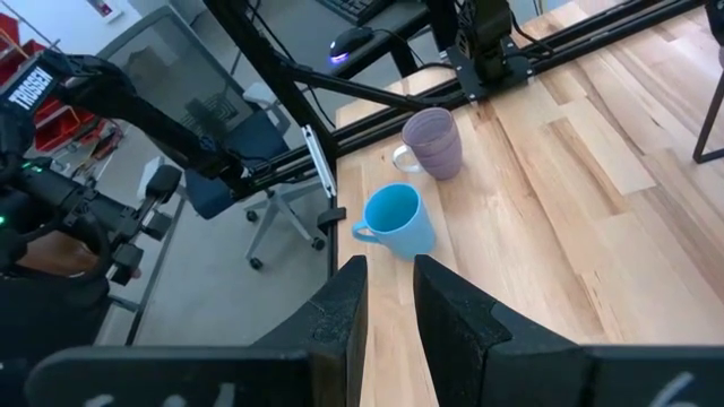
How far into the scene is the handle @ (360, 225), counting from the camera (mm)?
546
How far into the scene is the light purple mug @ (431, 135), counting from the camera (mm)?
599
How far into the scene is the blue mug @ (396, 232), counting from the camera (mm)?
501
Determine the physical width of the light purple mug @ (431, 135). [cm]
9.7
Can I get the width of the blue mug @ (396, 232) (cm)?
11.0
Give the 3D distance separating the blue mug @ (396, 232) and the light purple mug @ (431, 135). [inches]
7.6
